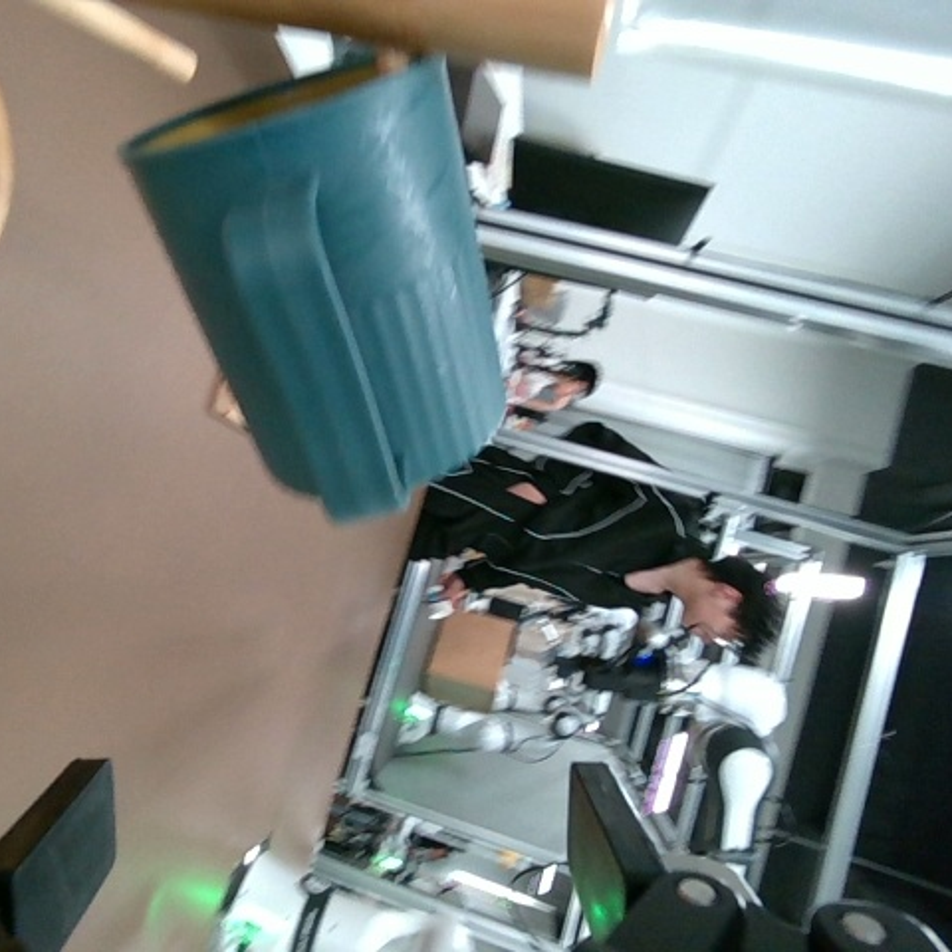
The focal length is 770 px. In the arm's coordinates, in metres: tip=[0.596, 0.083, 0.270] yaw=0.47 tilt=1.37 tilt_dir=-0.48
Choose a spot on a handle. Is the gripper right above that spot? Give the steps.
Handle: at (306, 401)
Spot straight below the gripper: left of the picture
Gap right in the picture ~ 0.066 m
Gap up in the picture ~ 0.035 m
Picture right, in the arm's axes = (cos(yaw), sin(yaw)) = (cos(0.47), sin(0.47)) = (0.892, 0.453)
Picture up, in the arm's axes = (-sin(yaw), cos(yaw)) = (-0.453, 0.892)
Move = gap right * picture right + gap up * picture up = 0.066 * (0.892, 0.453) + 0.035 * (-0.453, 0.892) = (0.043, 0.061) m
Target = tip + move = (0.596, 0.083) + (0.043, 0.061) = (0.639, 0.144) m
Distance to move = sqrt(0.043**2 + 0.061**2) = 0.075 m
Lined up (within 0.02 m)? 0.075 >= 0.02, so no
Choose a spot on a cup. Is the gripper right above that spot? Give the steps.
Cup: at (306, 199)
Spot straight below the gripper: left of the picture
Gap right in the picture ~ 0.086 m
Gap up in the picture ~ 0.074 m
Picture right, in the arm's axes = (cos(yaw), sin(yaw)) = (cos(0.47), sin(0.47)) = (0.892, 0.453)
Picture up, in the arm's axes = (-sin(yaw), cos(yaw)) = (-0.453, 0.892)
Move = gap right * picture right + gap up * picture up = 0.086 * (0.892, 0.453) + 0.074 * (-0.453, 0.892) = (0.043, 0.105) m
Target = tip + move = (0.596, 0.083) + (0.043, 0.105) = (0.639, 0.188) m
Distance to move = sqrt(0.043**2 + 0.105**2) = 0.113 m
Lined up (within 0.02 m)? 0.113 >= 0.02, so no
